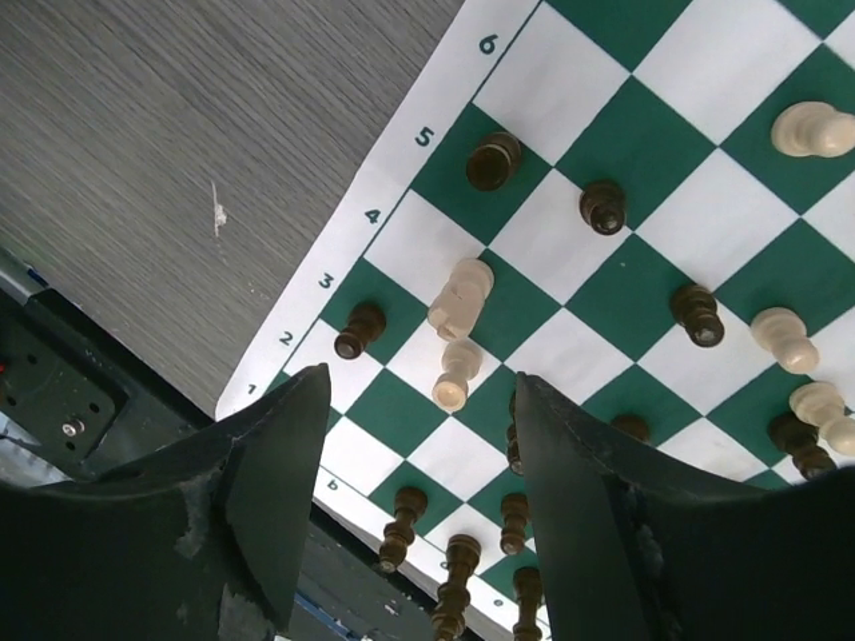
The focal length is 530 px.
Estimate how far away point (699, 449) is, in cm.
21.6
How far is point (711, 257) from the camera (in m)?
0.183
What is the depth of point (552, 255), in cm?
19.5
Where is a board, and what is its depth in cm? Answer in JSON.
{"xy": [651, 96], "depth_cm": 16.6}
